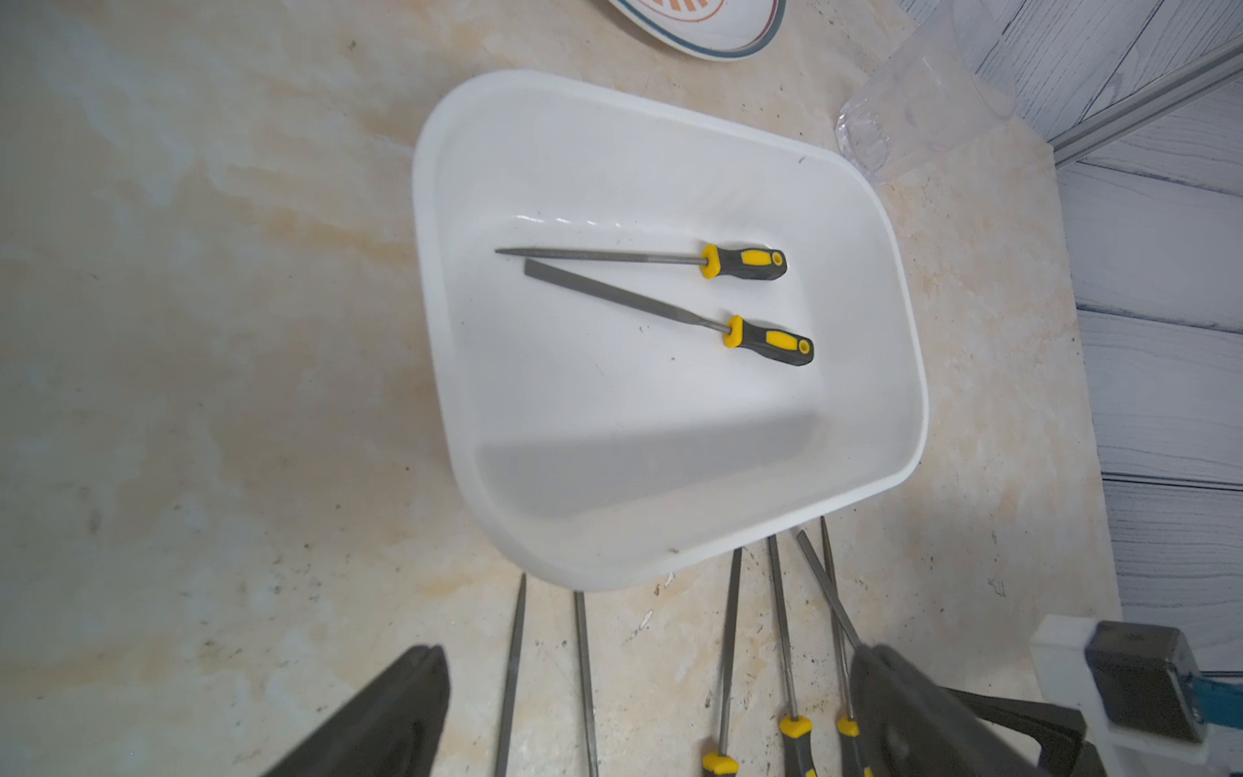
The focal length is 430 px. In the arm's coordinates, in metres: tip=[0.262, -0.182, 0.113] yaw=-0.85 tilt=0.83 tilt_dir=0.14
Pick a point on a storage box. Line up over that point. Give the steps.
Storage box: pixel (430, 269)
Where the gripper would land: (504, 574)
Error right in the image ~ -0.043 m
Error up in the image ~ 0.087 m
Image right, in the arm's axes = (cos(yaw), sin(yaw)) = (cos(-0.85), sin(-0.85)) = (0.660, -0.751)
Image up, in the arm's axes = (-sin(yaw), cos(yaw)) = (0.751, 0.660)
Move = error right * image right + error up * image up = -0.043 * (0.660, -0.751) + 0.087 * (0.751, 0.660) = (0.037, 0.090) m
New position = tip + move = (0.262, -0.182) + (0.037, 0.090) = (0.299, -0.092) m
Distance to move = sqrt(0.037**2 + 0.090**2) = 0.097 m
Lined up already (within 0.02 m)? 0.097 >= 0.02, so no
